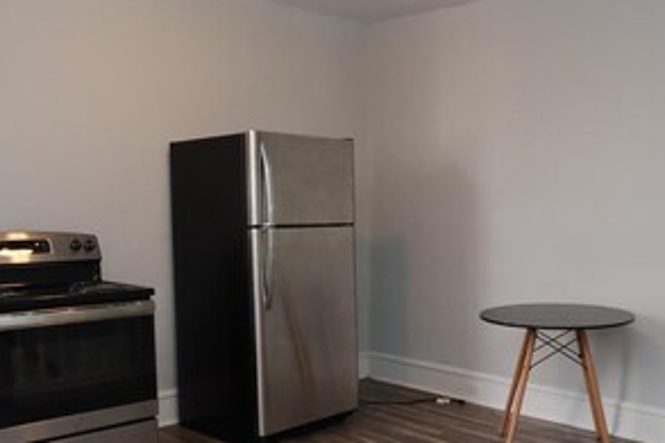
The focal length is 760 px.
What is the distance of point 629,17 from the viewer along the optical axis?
12.5 ft

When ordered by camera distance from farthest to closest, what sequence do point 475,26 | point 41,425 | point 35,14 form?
point 475,26 → point 35,14 → point 41,425

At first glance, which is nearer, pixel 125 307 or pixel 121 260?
pixel 125 307

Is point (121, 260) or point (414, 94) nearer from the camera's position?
point (121, 260)

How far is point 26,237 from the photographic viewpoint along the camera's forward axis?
3.60 metres

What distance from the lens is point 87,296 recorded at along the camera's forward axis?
3.33m

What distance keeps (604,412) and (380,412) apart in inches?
51.2

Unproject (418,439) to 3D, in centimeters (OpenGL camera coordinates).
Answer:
(46, -115, -393)

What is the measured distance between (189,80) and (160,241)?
907 mm

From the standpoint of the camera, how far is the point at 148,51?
13.8 feet

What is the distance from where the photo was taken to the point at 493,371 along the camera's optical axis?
4.49 m

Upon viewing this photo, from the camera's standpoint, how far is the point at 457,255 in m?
4.69

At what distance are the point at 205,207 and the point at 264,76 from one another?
3.50ft

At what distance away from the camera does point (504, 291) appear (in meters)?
4.42

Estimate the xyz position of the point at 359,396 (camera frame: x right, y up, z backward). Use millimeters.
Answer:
(182, -1111, -4769)

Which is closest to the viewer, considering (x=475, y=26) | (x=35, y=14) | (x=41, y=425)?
(x=41, y=425)

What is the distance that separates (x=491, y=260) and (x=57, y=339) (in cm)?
244

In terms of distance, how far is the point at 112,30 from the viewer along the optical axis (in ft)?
13.4

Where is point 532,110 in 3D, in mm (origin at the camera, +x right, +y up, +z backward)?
(1136, 624, -4250)

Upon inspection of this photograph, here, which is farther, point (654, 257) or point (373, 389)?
point (373, 389)

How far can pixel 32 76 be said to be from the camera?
3.84 m

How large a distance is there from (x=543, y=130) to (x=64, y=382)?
2.73 meters

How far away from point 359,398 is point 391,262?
0.95m
